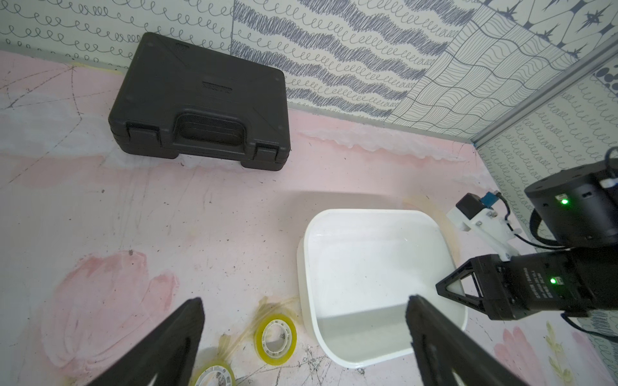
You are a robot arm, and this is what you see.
Which is it in the photo: is the yellowish roll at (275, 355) up or down from the black case at (200, 102)? Answer: down
Is the black case at (200, 102) left or right of the fingertips from this viewpoint? Answer: left
Answer left or right: which side of the hand is the yellowish roll on in the photo? Answer: left
